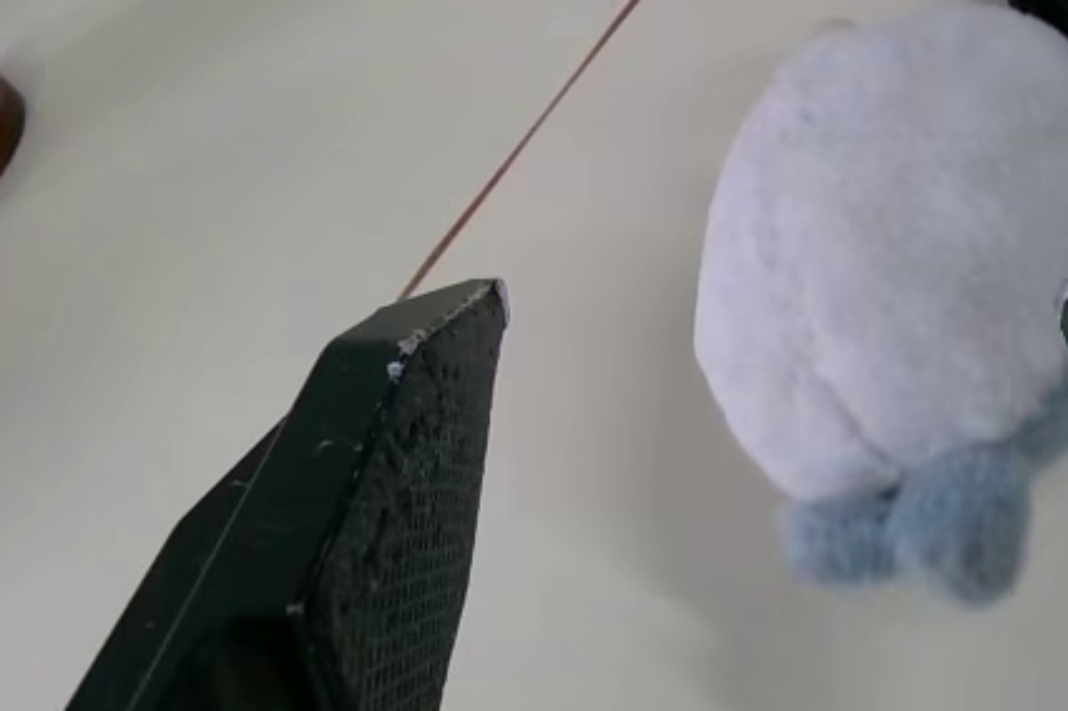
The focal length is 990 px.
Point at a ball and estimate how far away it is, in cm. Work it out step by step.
Pixel: (913, 262)
Endpoints: (789, 556), (1023, 16)
Size in pixels = √((1023 − 789)² + (556 − 16)²) = 589 px
Physical size ≈ 9.3 cm
Depth = focal length × physical size ÷ size in pixels = 990 × 9.3 ÷ 589 = 15.6 cm
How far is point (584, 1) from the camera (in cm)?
27.2
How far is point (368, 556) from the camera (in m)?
0.065
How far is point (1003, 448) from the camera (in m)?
0.137
